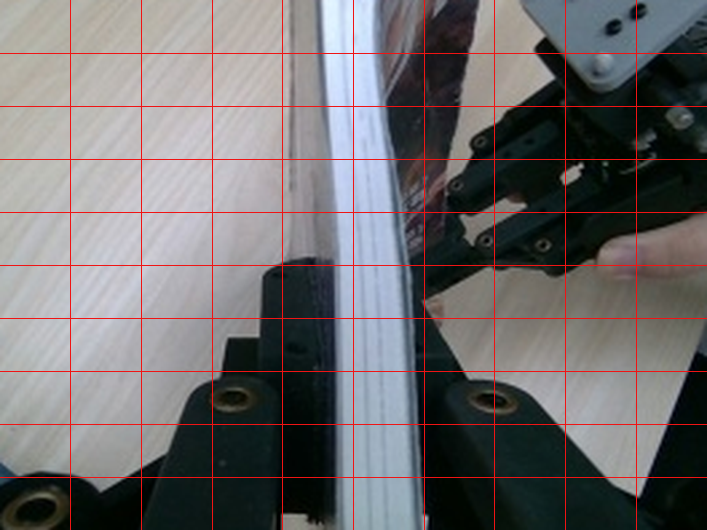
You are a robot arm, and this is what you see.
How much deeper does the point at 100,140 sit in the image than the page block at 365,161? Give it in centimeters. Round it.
Approx. 29 cm
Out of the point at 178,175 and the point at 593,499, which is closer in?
The point at 593,499
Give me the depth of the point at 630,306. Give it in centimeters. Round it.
Approx. 34 cm
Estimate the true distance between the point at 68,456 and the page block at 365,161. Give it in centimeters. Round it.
Approx. 28 cm
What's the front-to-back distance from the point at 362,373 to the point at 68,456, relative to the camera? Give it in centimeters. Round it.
Approx. 22 cm
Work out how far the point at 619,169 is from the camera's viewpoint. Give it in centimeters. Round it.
Approx. 23 cm
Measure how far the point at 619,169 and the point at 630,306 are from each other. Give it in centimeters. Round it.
Approx. 14 cm
